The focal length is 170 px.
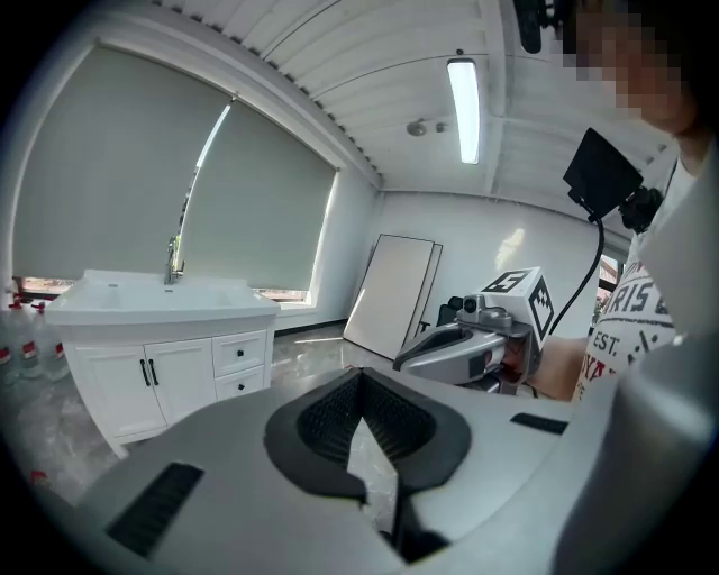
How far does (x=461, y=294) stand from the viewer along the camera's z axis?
2440 millimetres

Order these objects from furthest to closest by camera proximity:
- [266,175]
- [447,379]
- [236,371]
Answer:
[266,175] → [236,371] → [447,379]

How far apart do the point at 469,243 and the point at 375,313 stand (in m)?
1.933

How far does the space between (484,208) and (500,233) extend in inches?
20.46

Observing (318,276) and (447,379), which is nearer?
(447,379)

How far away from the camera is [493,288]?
0.550 ft

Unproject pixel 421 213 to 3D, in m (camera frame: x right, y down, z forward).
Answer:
(1.139, -1.370, 2.945)

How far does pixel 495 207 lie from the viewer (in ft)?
7.526

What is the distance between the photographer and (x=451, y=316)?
7.221ft

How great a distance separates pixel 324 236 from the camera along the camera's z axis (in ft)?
8.760

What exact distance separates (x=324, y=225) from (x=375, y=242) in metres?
1.122

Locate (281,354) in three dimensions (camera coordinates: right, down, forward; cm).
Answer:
(-93.0, 79.2, 179.8)

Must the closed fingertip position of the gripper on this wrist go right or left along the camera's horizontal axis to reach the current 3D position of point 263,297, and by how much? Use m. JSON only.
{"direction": "left", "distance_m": 0.629}

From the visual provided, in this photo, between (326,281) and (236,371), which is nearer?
(236,371)

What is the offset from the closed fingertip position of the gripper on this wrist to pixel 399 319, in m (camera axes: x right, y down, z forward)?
(0.552, 0.430, 2.318)

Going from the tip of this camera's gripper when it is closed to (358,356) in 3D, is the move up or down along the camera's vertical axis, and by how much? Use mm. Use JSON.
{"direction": "down", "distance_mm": 914}

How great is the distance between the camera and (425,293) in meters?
2.470

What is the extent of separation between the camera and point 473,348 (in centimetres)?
12.6

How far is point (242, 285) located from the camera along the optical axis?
43.68 inches

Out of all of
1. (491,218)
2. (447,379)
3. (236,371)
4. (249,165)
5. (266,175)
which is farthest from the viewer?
(491,218)

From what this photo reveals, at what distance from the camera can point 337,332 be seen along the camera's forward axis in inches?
113.70

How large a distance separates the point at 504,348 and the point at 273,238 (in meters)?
2.425

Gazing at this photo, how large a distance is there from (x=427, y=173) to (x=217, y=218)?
3.227 meters

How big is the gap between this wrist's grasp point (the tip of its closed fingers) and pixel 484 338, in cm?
11.2

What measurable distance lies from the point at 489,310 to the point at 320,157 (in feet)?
9.859

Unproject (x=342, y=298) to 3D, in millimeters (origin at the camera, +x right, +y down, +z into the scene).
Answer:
(-367, 222, 3236)

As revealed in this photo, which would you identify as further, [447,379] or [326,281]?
[326,281]
